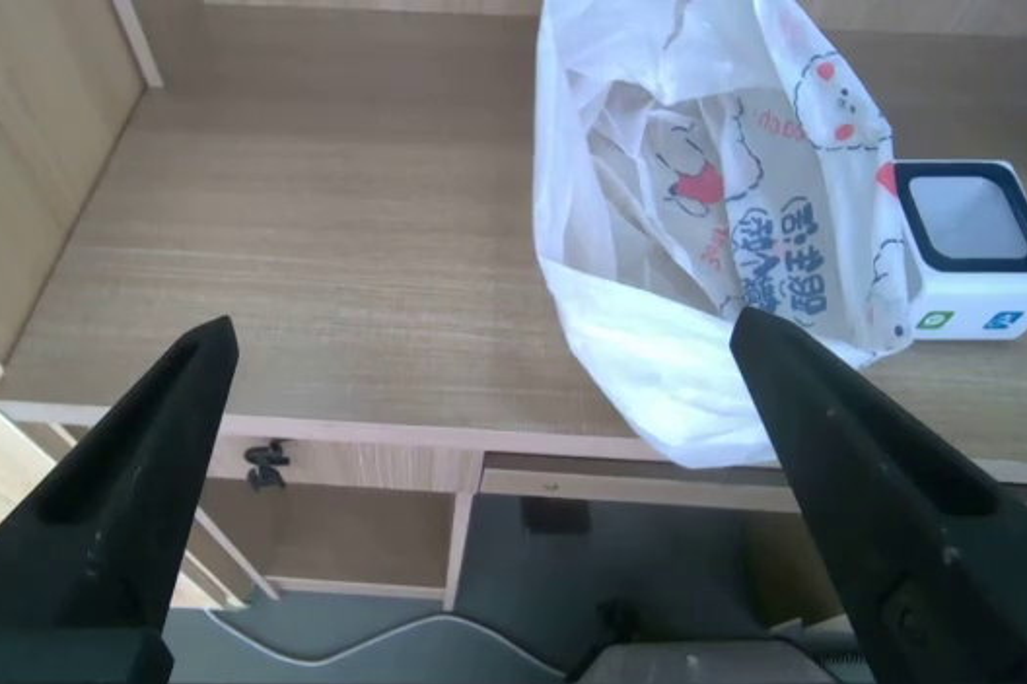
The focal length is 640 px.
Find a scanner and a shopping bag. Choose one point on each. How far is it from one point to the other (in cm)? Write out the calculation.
Scanner: pixel (967, 245), depth: about 41.1 cm
Shopping bag: pixel (695, 214), depth: about 49.9 cm
Difference in the image plane: about 14.6 cm
Depth difference = 49.9 - 41.1 = 8.8 cm
Distance = sqrt(difference in the image plane^2 + depth difference^2) = sqrt(14.6^2 + 8.8^2) = 17.0 cm
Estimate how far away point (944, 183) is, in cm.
43.2
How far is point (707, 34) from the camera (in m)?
0.48
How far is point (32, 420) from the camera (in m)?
0.45
